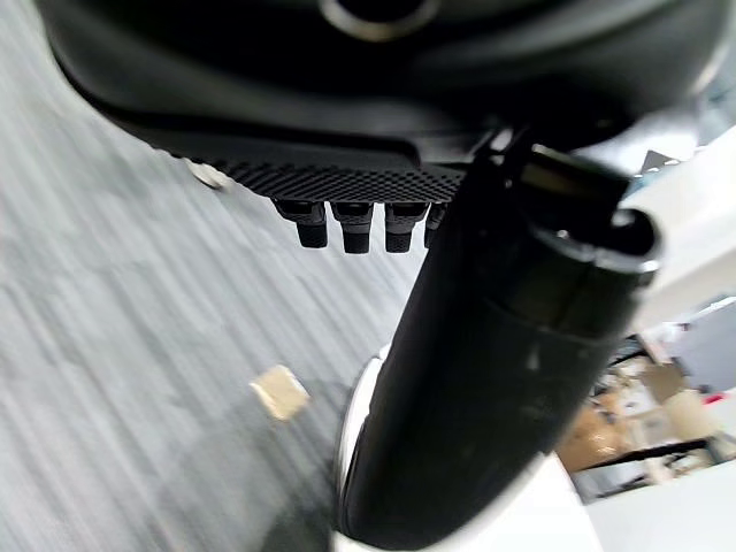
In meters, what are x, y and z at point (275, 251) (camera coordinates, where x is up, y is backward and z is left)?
(0.133, -1.237, 0.391)

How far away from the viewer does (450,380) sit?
2.38 inches

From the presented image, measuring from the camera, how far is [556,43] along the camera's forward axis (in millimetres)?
40

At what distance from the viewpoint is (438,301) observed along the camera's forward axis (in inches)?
2.32

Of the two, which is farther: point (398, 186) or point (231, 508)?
point (231, 508)

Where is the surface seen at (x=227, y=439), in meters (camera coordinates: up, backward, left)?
(-0.316, -0.730, 0.331)

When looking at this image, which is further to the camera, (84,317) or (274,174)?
(84,317)

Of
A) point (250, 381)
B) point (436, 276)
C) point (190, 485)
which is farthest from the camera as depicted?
point (250, 381)

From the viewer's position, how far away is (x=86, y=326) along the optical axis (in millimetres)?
662

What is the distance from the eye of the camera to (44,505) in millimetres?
483

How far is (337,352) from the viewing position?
1.180 metres

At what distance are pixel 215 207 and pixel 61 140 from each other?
1.264ft

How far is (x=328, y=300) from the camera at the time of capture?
4.305 feet

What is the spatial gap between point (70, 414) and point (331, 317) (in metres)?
0.780

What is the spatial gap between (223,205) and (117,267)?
45.6 centimetres

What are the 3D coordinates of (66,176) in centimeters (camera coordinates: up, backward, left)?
(25.8, -79.7, 73.4)

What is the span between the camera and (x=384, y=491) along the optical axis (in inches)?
3.28

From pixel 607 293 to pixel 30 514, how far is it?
738 millimetres

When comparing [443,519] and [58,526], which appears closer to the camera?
[443,519]

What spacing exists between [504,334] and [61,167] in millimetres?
1112

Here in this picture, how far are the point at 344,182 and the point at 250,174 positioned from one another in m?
0.019

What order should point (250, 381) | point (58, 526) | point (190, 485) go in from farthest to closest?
point (250, 381) > point (190, 485) > point (58, 526)

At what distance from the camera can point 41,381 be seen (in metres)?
0.565
